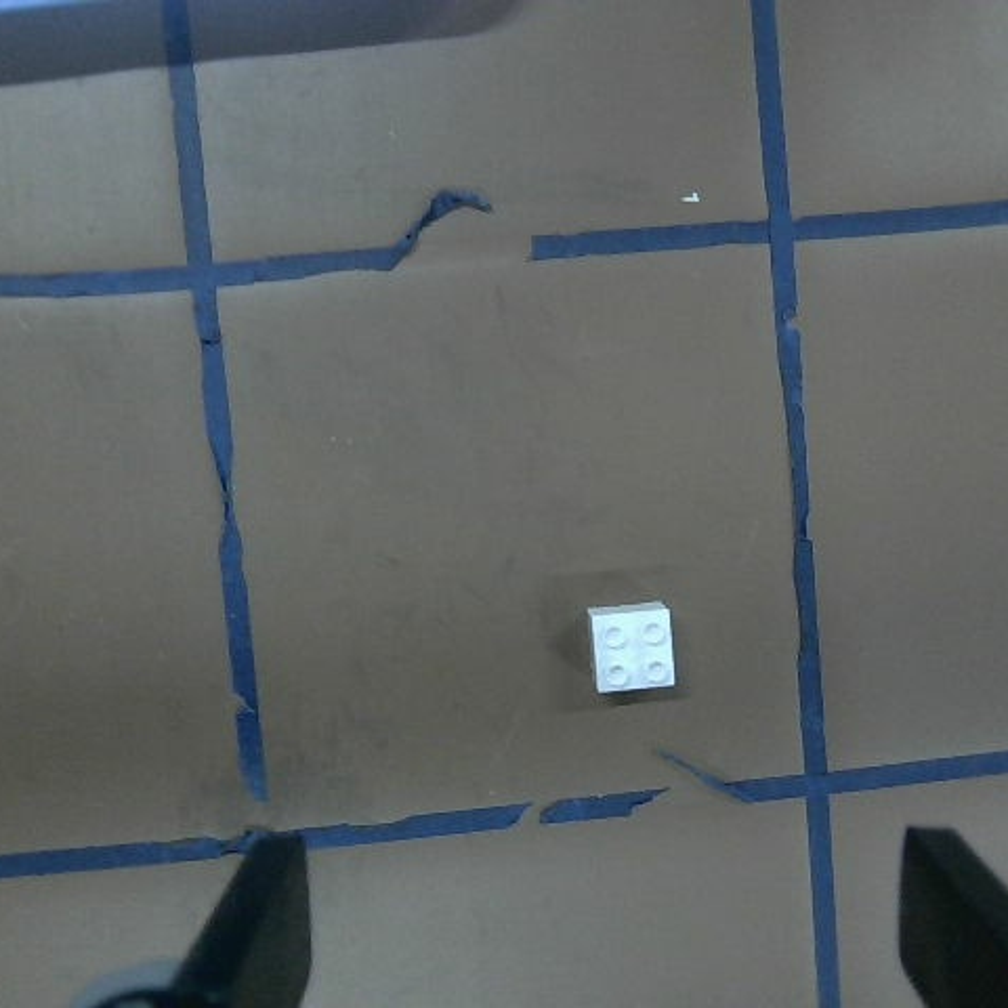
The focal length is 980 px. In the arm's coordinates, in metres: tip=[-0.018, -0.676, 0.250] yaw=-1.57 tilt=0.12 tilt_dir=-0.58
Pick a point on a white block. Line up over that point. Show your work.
White block: pixel (633, 635)
Spot straight below the gripper: (520, 635)
Gap right in the picture ≈ 0.044 m
Gap up in the picture ≈ 0.002 m
Picture right, in the arm's axes = (cos(yaw), sin(yaw)) = (cos(-1.57), sin(-1.57)) = (0.001, -1.000)
Picture up, in the arm's axes = (-sin(yaw), cos(yaw)) = (1.000, 0.001)
Move = gap right × picture right + gap up × picture up = 0.044 × (0.001, -1.000) + 0.002 × (1.000, 0.001) = (0.002, -0.044) m
Target = tip + move = (-0.018, -0.676) + (0.002, -0.044) = (-0.016, -0.720) m
Length of the move = √(0.002² + (-0.044)²) = 0.044 m
Lined up already (within 0.02 m)? 0.044 ≥ 0.02, so no
